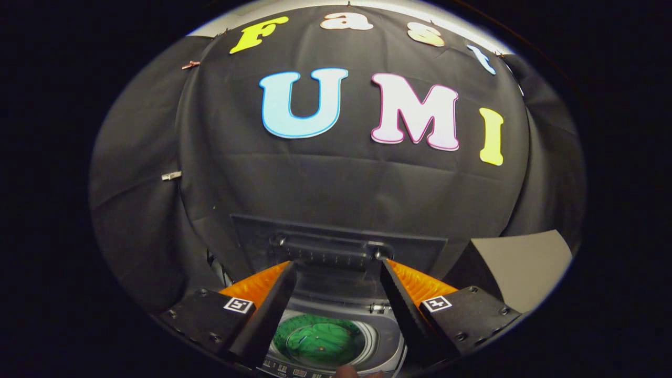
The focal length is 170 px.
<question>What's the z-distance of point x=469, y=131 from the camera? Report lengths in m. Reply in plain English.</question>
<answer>Point x=469, y=131 is at a depth of 0.508 m.</answer>
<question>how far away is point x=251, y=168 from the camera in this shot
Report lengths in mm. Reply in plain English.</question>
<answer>The distance between the lens and point x=251, y=168 is 587 mm.</answer>
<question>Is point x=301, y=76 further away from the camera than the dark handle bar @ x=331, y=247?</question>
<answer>Yes.</answer>
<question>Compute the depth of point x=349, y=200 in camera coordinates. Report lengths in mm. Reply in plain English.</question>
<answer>The distance from the camera to point x=349, y=200 is 619 mm.</answer>
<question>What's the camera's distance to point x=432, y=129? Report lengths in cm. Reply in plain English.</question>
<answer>The range from the camera to point x=432, y=129 is 52.5 cm.</answer>
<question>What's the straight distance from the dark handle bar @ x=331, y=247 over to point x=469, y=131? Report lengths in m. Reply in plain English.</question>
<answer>Between the dark handle bar @ x=331, y=247 and point x=469, y=131, the distance is 0.717 m.</answer>
